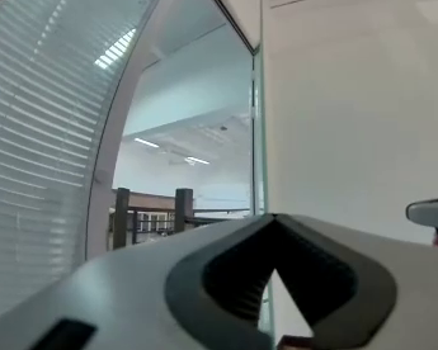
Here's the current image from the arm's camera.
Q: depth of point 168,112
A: 252 cm
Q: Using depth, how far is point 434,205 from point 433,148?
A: 133 cm
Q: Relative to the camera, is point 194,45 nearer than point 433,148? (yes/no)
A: No
